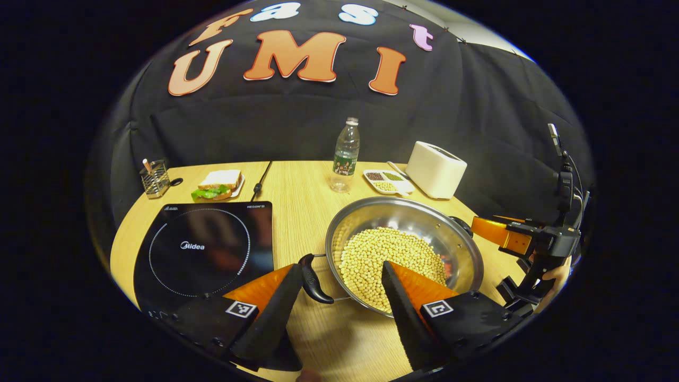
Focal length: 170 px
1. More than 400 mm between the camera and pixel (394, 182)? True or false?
True
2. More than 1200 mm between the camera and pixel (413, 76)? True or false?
False
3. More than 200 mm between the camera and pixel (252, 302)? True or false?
False
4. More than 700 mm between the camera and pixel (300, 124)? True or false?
False
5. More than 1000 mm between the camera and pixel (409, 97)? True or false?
False
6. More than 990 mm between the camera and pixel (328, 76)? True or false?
False
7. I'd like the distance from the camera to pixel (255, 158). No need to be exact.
Approximately 582 mm.
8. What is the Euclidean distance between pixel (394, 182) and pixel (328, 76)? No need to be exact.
About 493 mm.
